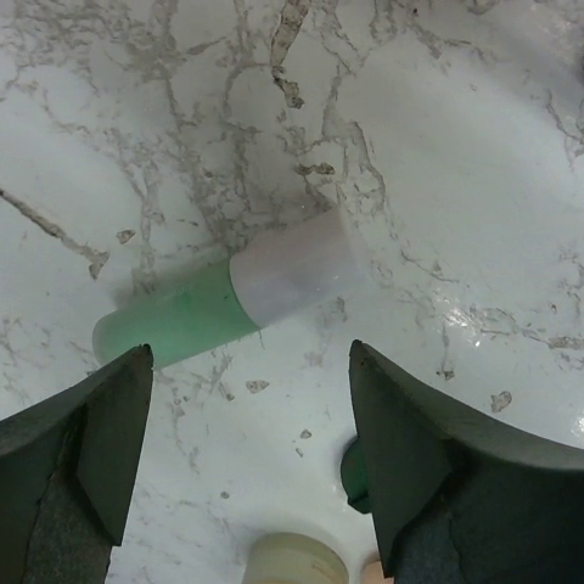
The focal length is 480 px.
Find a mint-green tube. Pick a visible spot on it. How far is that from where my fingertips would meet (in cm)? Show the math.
Where the fingertips would meet: at (249, 353), depth ≈ 14.9 cm
Mint-green tube: at (187, 319), depth ≈ 18.2 cm
Forward = object depth - fingertip depth = 18.2 - 14.9 = 3.3 cm
Right of the fingertips ≈ -2.4 cm
Down from the fingertips ≈ -0.9 cm
Distance = √(forward² + right² + down²) = √(3.3² + (-2.4)² + (-0.9)²) = 4.2 cm
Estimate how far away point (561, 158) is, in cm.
15.8
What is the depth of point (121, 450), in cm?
11.2
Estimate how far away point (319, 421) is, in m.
0.222
